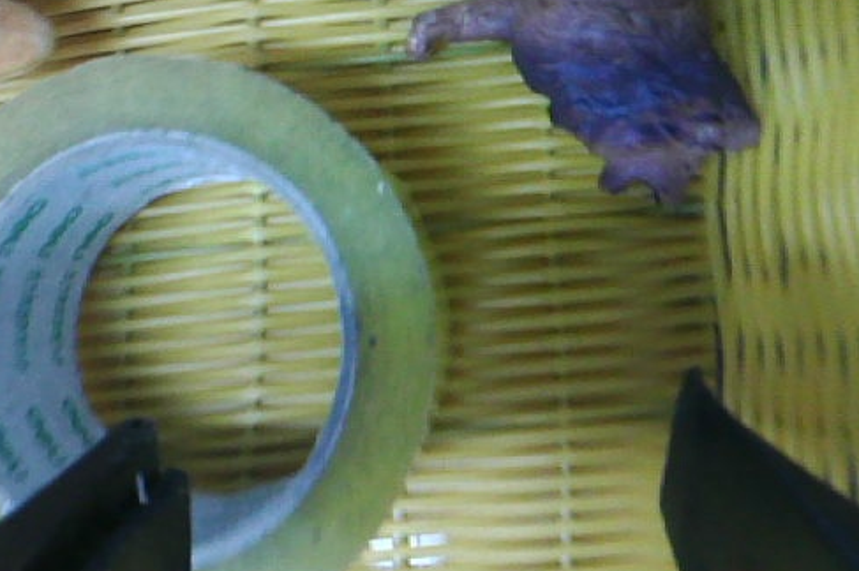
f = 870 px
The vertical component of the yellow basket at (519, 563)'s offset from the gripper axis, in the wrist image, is 0.072 m down.
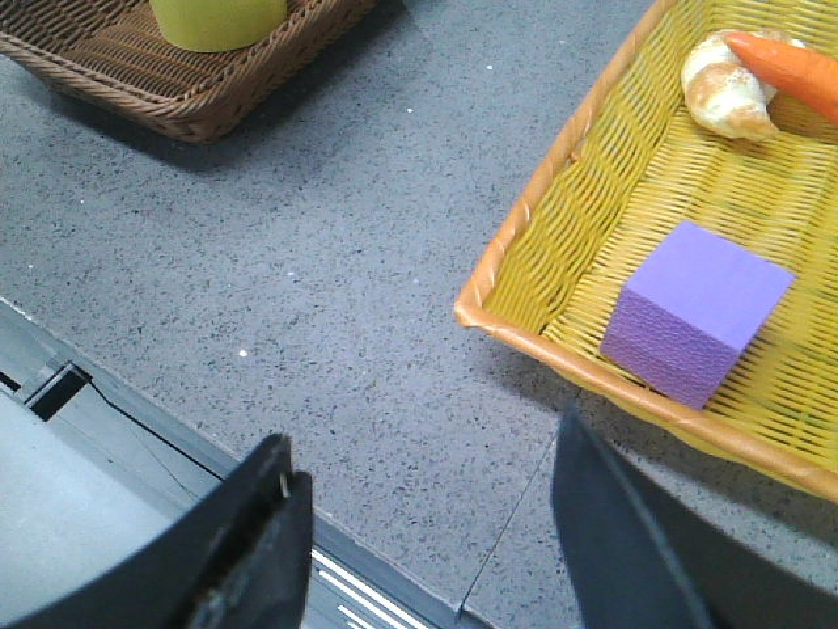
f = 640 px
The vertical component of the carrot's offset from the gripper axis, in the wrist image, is 0.061 m up.
